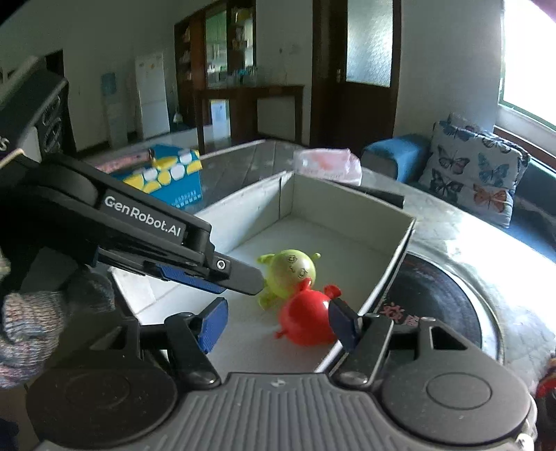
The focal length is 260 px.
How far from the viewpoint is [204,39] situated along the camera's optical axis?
9.864ft

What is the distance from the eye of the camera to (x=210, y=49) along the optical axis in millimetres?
3148

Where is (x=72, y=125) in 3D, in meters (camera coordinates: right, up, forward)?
(-3.162, 1.794, 2.725)

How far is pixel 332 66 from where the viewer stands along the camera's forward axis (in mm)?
2058

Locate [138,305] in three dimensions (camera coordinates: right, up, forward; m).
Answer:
(-0.143, -0.066, 0.233)

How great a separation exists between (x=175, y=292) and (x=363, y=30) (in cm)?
265.7

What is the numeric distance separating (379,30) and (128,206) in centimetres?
261.8

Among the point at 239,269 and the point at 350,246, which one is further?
the point at 350,246

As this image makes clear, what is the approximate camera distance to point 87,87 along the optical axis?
101.93 inches

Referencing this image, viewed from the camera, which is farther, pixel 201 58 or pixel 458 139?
pixel 201 58

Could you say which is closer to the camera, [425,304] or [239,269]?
[239,269]

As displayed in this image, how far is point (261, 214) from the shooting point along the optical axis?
347 mm

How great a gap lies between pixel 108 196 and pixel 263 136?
3.02 metres

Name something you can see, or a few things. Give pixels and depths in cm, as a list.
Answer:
- box (400, 249): 22.9 cm
- red toy (306, 321): 19.5 cm
- green toy (290, 272): 23.3 cm

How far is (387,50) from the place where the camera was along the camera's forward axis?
1.67 m

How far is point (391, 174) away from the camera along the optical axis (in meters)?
1.15

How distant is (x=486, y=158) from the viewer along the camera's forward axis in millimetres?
1049

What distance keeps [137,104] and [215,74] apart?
1.32 metres
